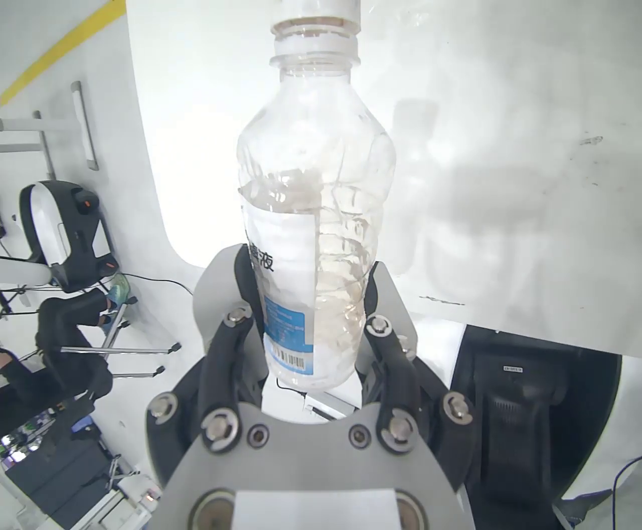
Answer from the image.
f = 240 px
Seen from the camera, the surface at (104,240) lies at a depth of 151.2 centimetres.
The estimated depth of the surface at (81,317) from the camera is 138.9 centimetres.
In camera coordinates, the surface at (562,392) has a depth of 51.3 centimetres.
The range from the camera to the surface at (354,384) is 110.2 centimetres.
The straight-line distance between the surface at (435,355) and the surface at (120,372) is 291.0 centimetres.
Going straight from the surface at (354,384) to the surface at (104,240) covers 176.6 centimetres.
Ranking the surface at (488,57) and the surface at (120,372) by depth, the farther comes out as the surface at (120,372).
